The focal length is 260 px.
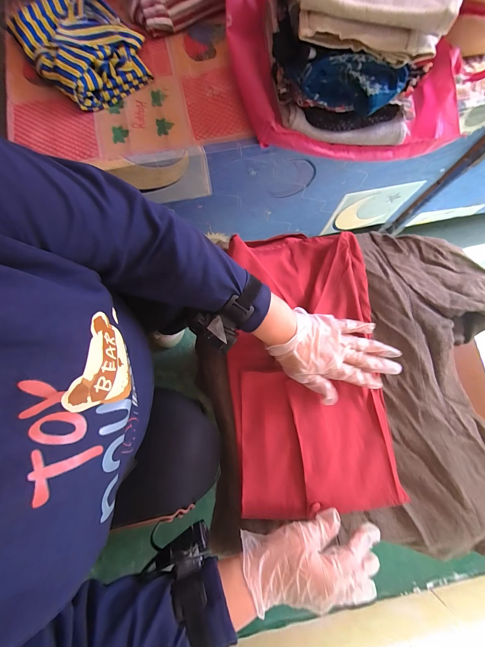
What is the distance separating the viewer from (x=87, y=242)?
0.225m

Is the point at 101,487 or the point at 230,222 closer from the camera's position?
the point at 101,487

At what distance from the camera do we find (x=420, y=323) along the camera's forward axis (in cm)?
45.3

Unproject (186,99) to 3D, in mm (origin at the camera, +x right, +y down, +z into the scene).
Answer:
(-109, -429, 483)

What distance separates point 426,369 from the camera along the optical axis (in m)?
0.453

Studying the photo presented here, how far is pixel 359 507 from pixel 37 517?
40.8 centimetres

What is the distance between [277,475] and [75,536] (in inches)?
10.71

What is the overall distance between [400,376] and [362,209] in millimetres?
543

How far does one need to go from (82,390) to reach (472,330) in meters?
0.611

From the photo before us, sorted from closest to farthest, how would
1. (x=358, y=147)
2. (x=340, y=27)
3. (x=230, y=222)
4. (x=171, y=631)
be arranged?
(x=171, y=631), (x=340, y=27), (x=358, y=147), (x=230, y=222)

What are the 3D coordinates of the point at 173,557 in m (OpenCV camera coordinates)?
(-0.089, 0.296, 0.342)

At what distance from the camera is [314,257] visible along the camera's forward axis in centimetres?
49.7

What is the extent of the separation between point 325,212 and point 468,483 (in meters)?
0.643

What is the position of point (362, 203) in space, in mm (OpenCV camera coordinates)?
(333, -340, 745)

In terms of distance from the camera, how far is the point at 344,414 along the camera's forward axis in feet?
1.420

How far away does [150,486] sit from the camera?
1.120 ft

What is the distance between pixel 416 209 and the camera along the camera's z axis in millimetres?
837

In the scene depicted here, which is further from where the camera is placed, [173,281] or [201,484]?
[201,484]

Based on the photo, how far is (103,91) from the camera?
45.4 centimetres

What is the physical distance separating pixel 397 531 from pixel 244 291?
449 mm

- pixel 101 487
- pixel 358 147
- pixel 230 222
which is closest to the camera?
pixel 101 487

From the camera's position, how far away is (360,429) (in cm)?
43.5
